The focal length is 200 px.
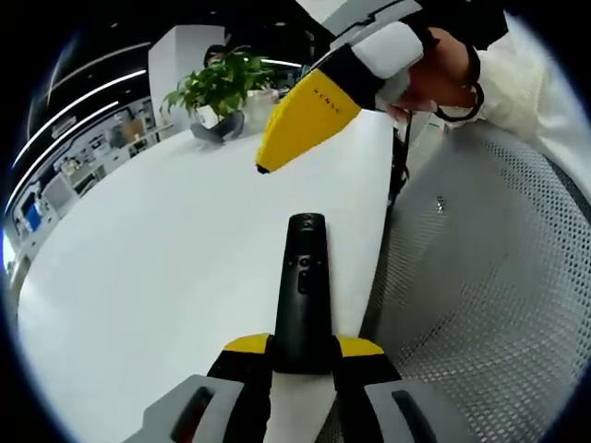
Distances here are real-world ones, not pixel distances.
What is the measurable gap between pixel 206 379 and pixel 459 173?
23.2 cm

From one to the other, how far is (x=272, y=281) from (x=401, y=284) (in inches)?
4.43

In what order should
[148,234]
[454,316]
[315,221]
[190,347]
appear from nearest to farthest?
[454,316] < [190,347] < [315,221] < [148,234]

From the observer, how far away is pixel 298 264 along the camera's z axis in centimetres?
13.8

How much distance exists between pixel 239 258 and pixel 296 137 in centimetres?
13.9

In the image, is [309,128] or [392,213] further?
[392,213]

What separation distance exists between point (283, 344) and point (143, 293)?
6.28 inches

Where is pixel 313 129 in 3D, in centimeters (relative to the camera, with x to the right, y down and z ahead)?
(0.3, -4.2, 6.8)

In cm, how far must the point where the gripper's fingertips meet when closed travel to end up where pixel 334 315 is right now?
2.9

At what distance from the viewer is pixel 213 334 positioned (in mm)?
125

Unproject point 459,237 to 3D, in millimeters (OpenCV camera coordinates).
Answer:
(119, 0, 117)

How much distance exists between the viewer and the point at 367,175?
0.989ft

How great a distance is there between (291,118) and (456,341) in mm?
146

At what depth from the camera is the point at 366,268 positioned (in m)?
0.169

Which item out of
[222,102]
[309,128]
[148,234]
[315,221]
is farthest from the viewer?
[222,102]

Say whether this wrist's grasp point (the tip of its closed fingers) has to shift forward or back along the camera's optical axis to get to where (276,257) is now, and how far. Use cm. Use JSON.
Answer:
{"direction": "forward", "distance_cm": 5.6}

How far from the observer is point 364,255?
7.07 inches

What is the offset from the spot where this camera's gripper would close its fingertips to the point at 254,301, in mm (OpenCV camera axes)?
(-39, 1, 23)

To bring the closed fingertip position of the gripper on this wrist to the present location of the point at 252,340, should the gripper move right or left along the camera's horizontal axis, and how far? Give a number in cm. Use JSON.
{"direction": "left", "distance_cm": 2.5}

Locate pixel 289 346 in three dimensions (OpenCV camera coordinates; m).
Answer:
(-0.010, 0.065, 0.103)

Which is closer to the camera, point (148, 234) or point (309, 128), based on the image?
point (309, 128)

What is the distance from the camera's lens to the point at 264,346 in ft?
0.283

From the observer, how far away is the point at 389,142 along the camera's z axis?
0.464 metres

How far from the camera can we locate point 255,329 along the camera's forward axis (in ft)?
0.429

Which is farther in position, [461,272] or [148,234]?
[148,234]

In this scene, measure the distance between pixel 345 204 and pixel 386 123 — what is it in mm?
743

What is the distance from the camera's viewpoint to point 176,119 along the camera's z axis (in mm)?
1790
